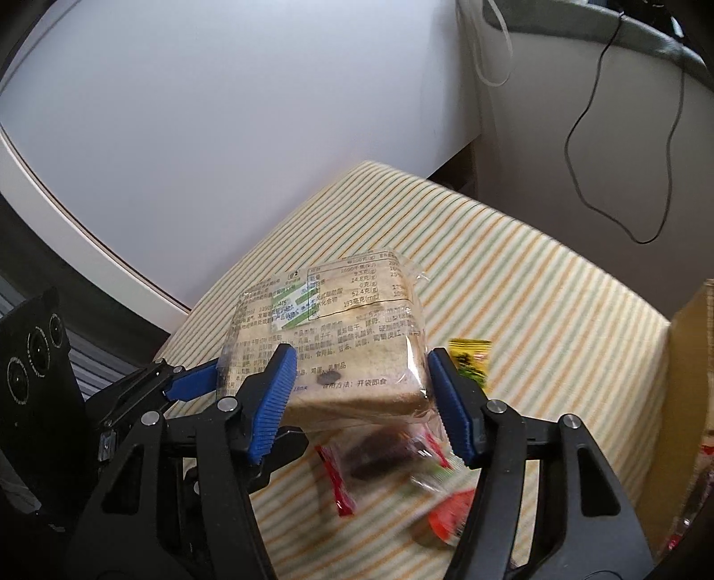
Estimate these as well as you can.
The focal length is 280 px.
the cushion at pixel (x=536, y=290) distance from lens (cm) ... 17.1
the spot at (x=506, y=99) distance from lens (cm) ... 36.4
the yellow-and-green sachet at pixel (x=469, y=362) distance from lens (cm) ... 15.8
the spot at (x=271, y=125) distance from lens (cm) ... 25.6
